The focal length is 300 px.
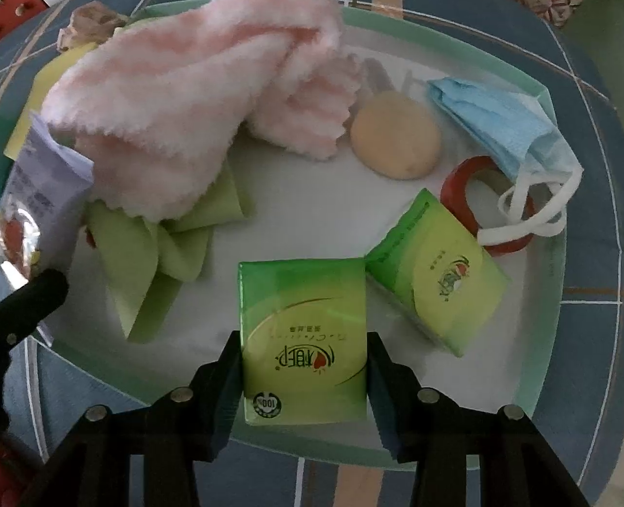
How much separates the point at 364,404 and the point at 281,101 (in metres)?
0.136

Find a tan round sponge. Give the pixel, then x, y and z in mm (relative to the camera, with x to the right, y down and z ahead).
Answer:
(396, 141), at (44, -57, 142)

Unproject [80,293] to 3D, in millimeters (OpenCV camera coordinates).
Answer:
(-137, 23, 137)

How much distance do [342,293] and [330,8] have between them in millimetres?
127

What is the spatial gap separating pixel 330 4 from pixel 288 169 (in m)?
0.088

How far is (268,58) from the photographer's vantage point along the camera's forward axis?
0.105 meters

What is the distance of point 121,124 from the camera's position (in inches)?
3.33

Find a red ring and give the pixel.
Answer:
(461, 190)

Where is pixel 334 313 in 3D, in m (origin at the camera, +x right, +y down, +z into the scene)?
(0.008, 0.022, 0.110)

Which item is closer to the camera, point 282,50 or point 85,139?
point 85,139

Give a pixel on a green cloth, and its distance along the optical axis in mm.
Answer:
[156,253], 121 mm

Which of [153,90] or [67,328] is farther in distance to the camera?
[67,328]

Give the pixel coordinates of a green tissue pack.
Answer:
(303, 335)

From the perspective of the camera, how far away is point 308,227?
0.144 metres

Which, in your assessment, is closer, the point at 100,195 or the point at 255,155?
the point at 100,195

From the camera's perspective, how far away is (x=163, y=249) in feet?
0.404

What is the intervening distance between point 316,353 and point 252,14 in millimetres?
140

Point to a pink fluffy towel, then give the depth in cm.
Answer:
(199,98), 9.6 cm

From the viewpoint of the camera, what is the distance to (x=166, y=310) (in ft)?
0.447

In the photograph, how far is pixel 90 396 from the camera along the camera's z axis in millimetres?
128

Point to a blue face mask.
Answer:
[500,127]

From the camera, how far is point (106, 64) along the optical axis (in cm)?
8.0

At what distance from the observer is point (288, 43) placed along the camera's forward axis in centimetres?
10.7
